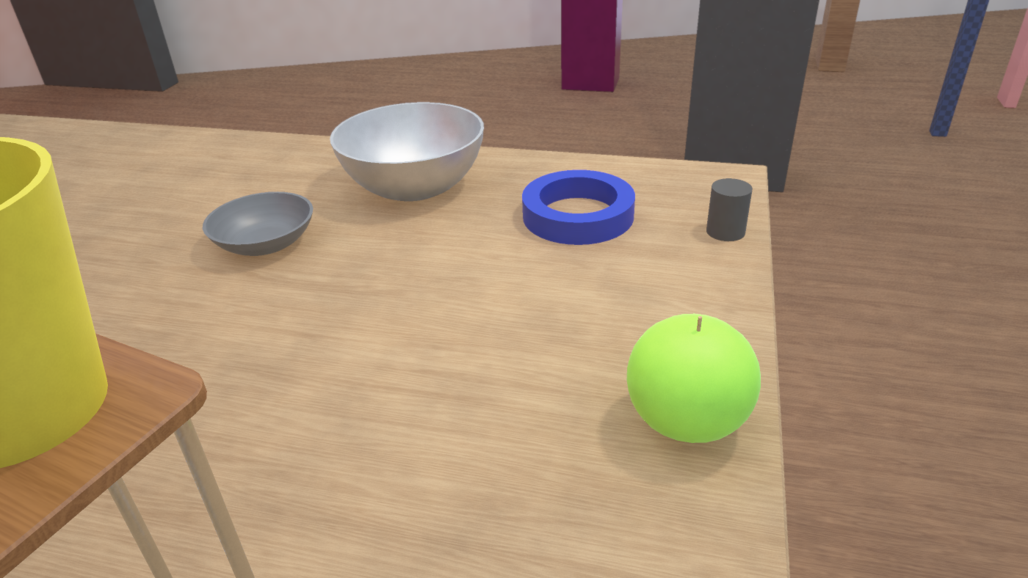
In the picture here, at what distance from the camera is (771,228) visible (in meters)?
2.088

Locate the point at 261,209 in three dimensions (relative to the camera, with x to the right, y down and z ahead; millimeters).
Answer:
(-253, -80, 743)

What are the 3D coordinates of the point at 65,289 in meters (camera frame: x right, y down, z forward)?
(-0.145, 0.000, 0.240)

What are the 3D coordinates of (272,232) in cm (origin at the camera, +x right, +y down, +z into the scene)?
(-23.8, -5.6, 72.8)

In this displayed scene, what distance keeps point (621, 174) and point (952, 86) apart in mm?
2170

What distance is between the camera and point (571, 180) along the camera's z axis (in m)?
0.757

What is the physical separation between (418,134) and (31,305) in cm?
64.3

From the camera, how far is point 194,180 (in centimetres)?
84.0

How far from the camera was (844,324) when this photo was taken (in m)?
1.721

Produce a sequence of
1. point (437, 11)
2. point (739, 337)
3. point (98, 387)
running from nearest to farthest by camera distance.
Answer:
point (98, 387)
point (739, 337)
point (437, 11)

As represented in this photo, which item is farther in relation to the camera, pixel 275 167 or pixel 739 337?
pixel 275 167

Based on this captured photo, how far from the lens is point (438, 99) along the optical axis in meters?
3.032

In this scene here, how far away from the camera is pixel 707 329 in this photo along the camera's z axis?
0.457 m

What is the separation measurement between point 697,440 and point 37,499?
0.349 m

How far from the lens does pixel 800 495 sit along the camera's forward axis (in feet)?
4.349

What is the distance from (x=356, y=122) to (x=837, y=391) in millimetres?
1184

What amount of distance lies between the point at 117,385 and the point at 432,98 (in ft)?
9.471

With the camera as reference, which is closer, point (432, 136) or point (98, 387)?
point (98, 387)

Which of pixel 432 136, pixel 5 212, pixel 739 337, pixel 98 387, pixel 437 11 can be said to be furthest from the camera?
pixel 437 11

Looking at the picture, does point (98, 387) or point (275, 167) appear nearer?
point (98, 387)

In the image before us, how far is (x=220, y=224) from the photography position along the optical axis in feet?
2.350

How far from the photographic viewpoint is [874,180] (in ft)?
7.536

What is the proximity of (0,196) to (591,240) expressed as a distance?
50.0cm
